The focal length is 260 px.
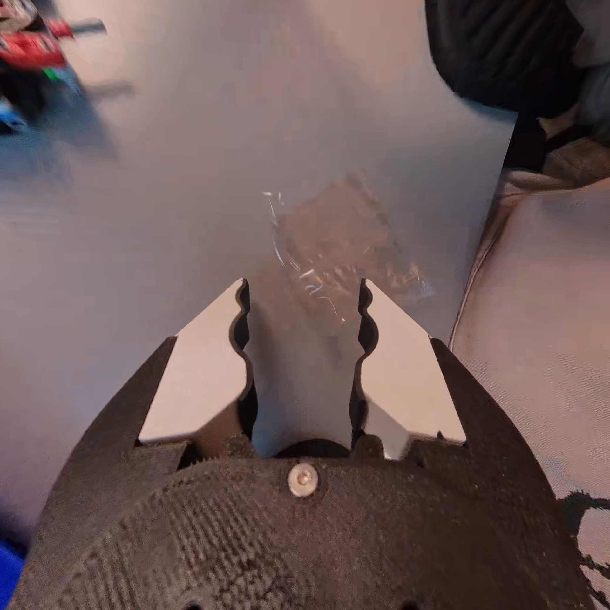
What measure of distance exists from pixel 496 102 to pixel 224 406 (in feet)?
1.059

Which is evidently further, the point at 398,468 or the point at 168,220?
the point at 168,220

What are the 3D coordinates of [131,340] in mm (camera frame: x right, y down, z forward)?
(-97, 20, 143)

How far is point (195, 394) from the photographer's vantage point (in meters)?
0.071

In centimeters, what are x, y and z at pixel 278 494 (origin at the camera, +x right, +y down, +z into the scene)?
(-0.5, 3.6, 4.8)

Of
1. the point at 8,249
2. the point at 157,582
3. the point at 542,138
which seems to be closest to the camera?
the point at 157,582

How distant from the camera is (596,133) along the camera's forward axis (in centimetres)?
25.3

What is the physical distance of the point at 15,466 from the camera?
4.96 inches

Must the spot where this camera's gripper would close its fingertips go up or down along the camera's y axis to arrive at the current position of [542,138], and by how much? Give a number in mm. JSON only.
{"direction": "up", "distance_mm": 184}

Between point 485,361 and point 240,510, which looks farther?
point 485,361

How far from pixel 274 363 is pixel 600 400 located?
0.631 feet

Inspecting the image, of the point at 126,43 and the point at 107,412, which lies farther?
the point at 126,43

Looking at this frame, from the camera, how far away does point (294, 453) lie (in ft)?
0.534

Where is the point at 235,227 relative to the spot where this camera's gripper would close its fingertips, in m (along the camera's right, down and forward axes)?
(-0.044, -0.035, 0.010)

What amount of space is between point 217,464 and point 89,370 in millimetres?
129

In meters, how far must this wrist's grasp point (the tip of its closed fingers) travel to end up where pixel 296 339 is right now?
0.043

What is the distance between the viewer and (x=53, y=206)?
0.135 m

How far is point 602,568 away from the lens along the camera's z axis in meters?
0.132

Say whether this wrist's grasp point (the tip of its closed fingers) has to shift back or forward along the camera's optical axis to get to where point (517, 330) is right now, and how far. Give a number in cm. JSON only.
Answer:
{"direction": "forward", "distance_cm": 3.1}

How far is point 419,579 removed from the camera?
3.9 cm

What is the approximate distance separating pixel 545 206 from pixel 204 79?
0.878ft

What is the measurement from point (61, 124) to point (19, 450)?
0.554 feet

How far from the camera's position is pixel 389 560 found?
0.041 metres

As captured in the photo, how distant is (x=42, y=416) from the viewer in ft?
0.427

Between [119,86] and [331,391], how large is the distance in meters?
0.225

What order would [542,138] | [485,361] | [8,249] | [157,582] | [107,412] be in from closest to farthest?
[157,582] < [107,412] < [8,249] < [485,361] < [542,138]

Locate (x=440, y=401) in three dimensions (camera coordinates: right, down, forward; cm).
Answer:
(3.7, 2.6, 7.0)
